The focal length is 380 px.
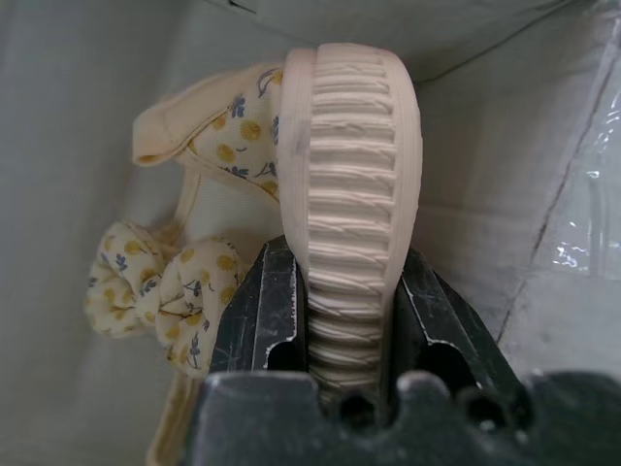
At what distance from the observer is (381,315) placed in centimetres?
7.0

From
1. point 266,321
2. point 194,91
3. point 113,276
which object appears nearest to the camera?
point 266,321

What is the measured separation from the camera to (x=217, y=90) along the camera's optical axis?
4.04 inches

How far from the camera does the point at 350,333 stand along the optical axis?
0.230 ft

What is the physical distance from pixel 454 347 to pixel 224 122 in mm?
75

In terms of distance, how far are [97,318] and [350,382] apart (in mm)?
139

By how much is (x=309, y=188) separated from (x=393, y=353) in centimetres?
3.5

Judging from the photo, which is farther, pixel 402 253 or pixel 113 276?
pixel 113 276

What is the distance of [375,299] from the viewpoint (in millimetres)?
69

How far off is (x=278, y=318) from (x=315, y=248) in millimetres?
14

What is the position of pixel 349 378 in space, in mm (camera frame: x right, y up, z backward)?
(8, -27, -72)

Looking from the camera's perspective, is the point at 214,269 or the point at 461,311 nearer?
the point at 461,311

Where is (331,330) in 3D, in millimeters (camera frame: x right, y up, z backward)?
(4, -18, -70)

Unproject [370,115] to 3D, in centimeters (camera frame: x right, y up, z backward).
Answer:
(1.1, 2.1, -6.9)

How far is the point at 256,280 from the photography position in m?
0.072

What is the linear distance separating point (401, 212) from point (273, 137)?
38mm

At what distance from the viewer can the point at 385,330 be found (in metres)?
0.071

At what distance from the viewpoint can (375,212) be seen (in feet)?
0.222

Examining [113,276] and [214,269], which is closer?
[214,269]

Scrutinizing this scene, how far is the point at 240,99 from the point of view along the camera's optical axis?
0.313 feet

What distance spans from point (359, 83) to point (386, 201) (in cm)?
2.3

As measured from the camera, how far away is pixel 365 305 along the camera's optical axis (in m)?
0.069

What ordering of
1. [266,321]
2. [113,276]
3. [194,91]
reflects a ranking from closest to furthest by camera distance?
[266,321] → [194,91] → [113,276]
